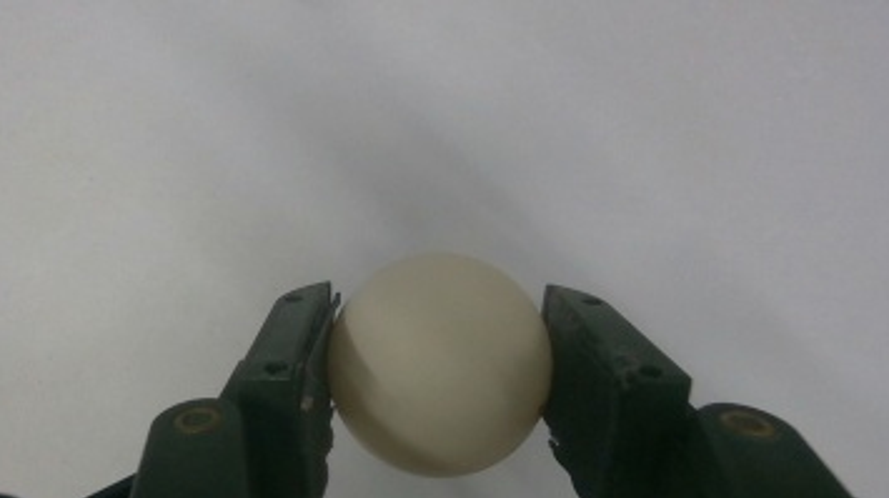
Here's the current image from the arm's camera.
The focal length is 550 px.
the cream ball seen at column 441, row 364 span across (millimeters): 36
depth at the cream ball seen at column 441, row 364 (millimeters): 81
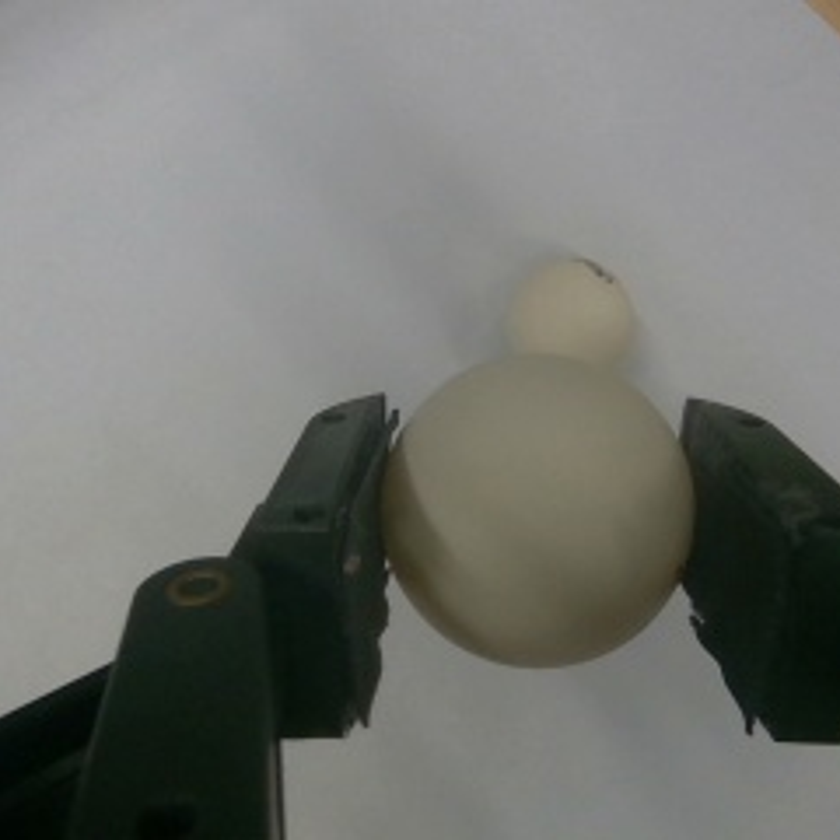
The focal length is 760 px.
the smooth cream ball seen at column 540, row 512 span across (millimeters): 37
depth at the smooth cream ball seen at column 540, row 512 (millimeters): 87
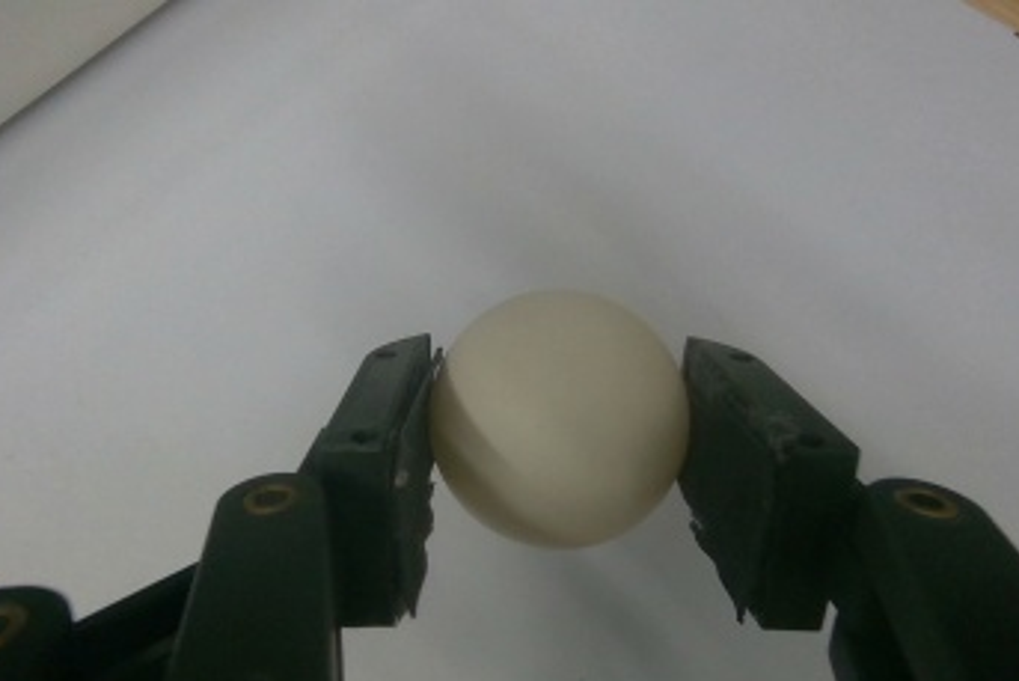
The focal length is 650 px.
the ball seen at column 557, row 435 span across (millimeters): 37
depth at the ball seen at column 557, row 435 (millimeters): 89
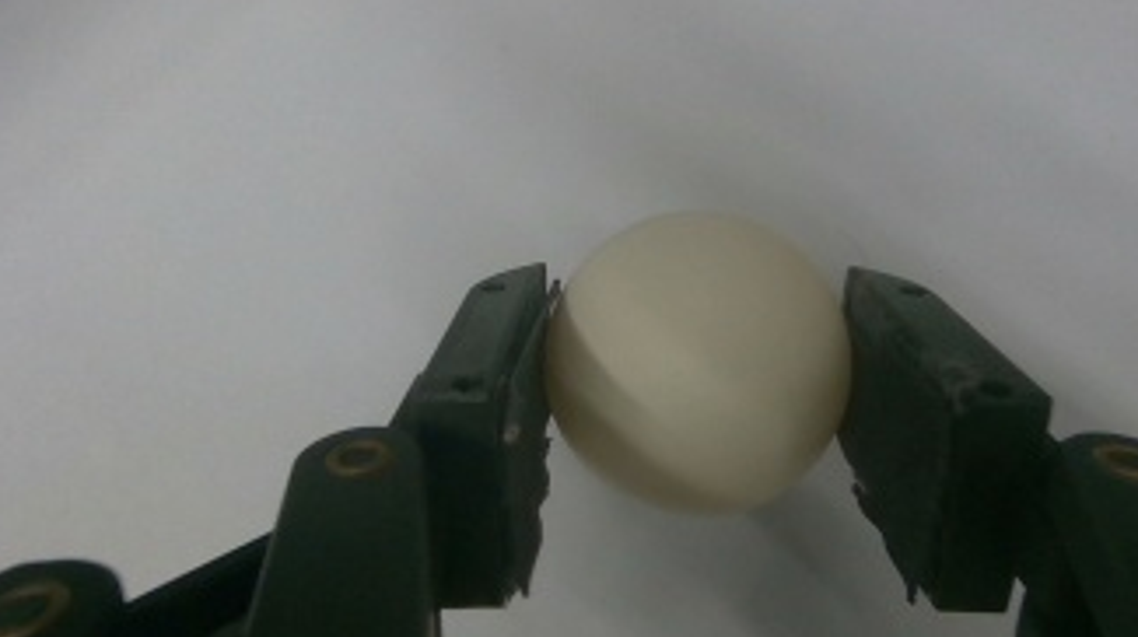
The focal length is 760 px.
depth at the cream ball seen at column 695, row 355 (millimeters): 89
